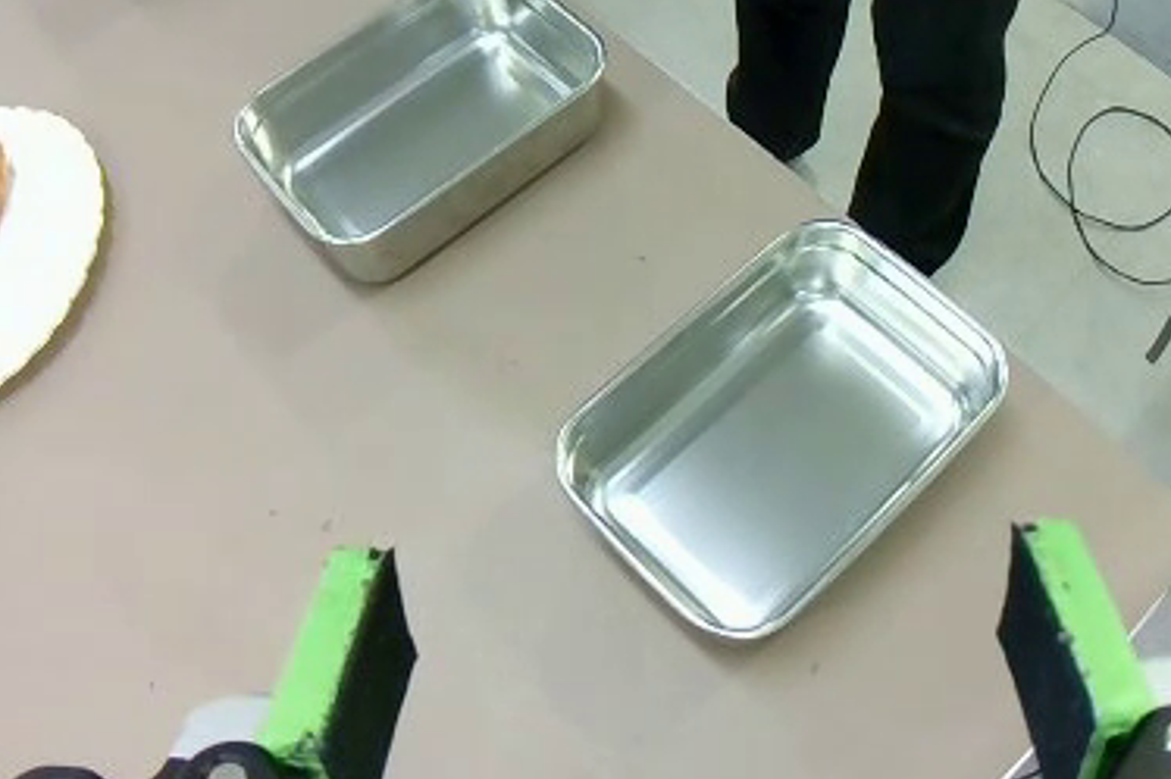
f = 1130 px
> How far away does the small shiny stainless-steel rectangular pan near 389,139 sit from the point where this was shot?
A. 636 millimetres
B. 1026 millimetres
A
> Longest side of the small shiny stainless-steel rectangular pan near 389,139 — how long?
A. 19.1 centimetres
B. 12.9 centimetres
A
